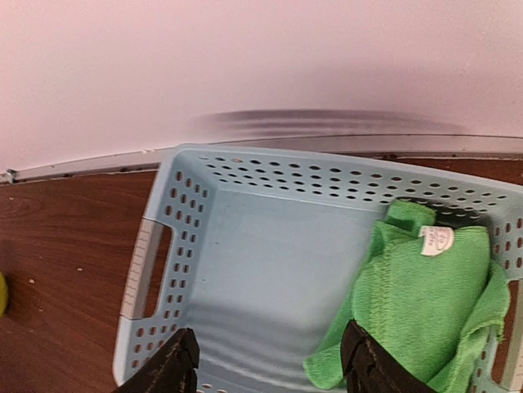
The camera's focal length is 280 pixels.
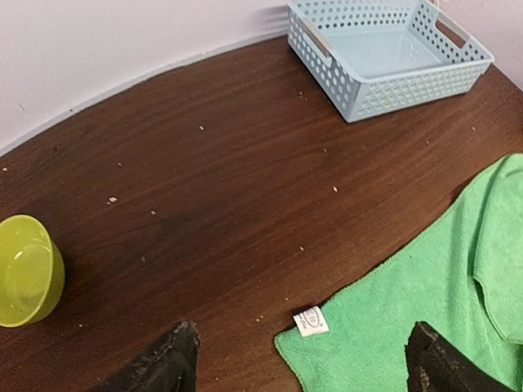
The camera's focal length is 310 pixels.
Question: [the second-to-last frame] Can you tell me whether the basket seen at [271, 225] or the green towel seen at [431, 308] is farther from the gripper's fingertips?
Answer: the basket

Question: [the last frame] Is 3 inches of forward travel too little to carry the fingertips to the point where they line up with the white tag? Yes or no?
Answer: yes

